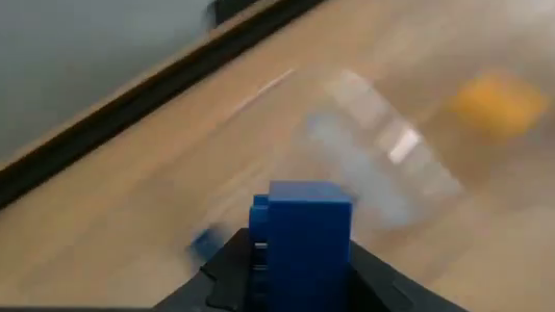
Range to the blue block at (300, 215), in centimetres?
7.4 centimetres

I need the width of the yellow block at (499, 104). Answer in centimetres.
8.0 centimetres

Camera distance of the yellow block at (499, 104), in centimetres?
34.4 centimetres

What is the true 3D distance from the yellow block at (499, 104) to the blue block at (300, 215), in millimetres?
370 millimetres

